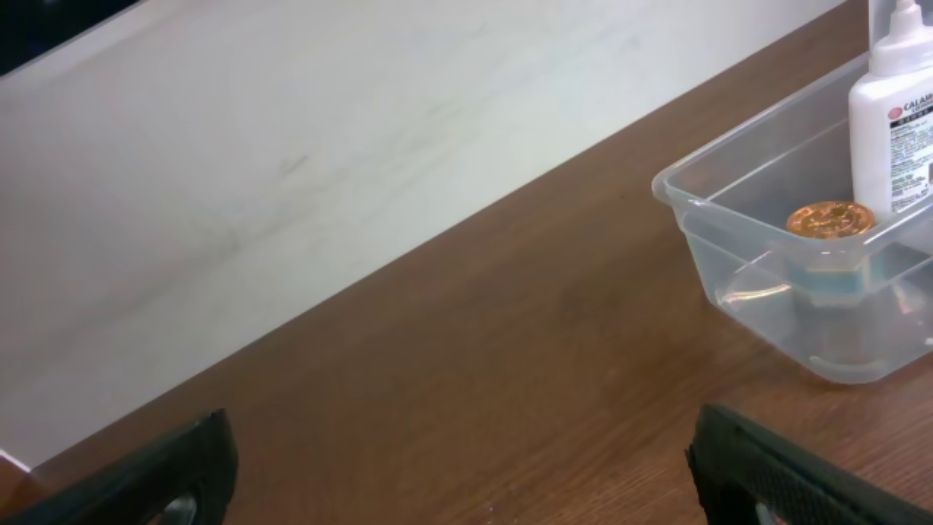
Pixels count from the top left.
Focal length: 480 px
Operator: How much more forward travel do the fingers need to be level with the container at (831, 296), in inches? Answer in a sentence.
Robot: The approach-axis offset between the TCP and the container at (831, 296) is 4.4 in.
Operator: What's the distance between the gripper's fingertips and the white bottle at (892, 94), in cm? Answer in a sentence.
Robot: The straight-line distance between the gripper tips and the white bottle at (892, 94) is 31.4 cm.
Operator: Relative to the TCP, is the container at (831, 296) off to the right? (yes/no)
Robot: Yes
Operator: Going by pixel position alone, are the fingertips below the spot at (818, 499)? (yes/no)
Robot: No.
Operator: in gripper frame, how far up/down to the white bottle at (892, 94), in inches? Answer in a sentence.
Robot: The TCP, moving up or down in gripper coordinates to center on the white bottle at (892, 94), needs to go 1.7 in up.
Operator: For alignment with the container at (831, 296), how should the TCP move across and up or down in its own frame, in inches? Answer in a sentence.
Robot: To center the container at (831, 296) on the tool axis, the gripper moves 6.5 in right and 1.3 in down.
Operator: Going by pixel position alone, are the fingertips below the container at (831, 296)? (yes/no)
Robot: Yes.
